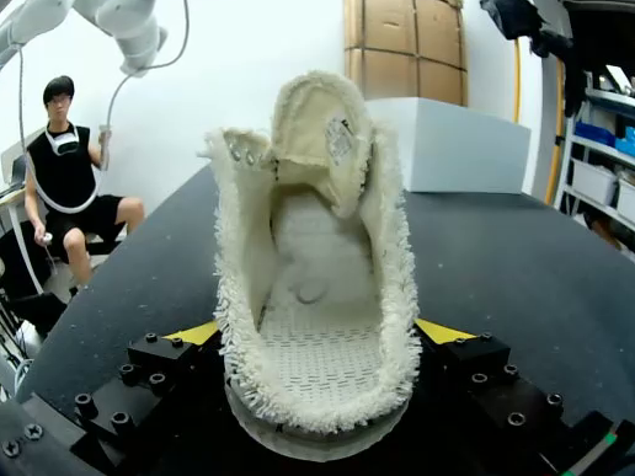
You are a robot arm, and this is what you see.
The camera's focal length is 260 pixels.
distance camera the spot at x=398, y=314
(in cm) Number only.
7.9

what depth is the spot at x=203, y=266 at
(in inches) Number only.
7.3

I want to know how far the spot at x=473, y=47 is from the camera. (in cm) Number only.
111.5

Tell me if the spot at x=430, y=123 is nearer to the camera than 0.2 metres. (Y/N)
N.

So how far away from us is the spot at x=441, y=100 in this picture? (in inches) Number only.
51.7

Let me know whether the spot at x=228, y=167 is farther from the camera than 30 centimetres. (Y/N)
N.

